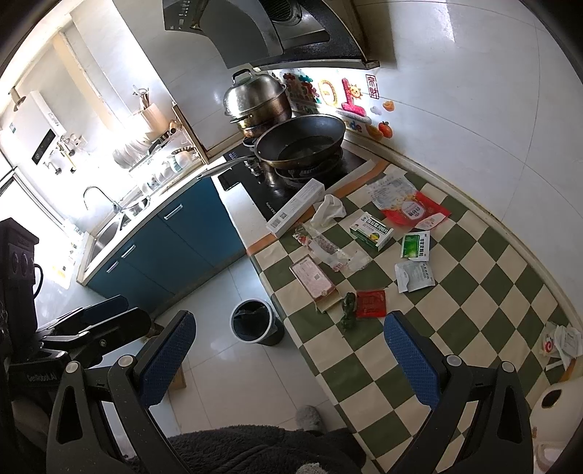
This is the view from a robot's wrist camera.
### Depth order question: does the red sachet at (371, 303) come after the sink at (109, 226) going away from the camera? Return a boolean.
false

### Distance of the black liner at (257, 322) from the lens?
125.2 centimetres

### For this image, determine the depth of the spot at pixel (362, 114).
64.5 centimetres

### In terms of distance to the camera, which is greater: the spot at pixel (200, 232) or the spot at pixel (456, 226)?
the spot at pixel (200, 232)

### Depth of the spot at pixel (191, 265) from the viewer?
149.7 centimetres

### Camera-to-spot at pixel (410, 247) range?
47.1 centimetres

